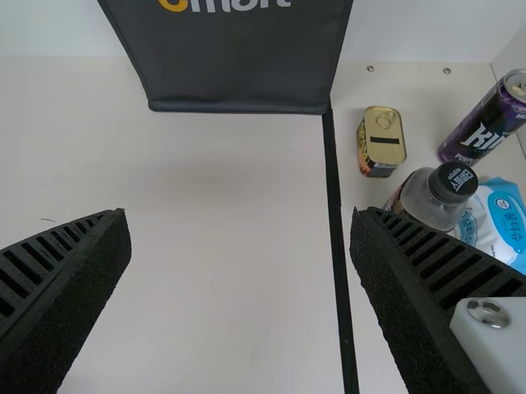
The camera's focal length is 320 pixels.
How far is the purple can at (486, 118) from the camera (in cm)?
40.0
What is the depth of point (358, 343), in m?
0.40
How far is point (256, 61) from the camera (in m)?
0.45
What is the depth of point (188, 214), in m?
0.47
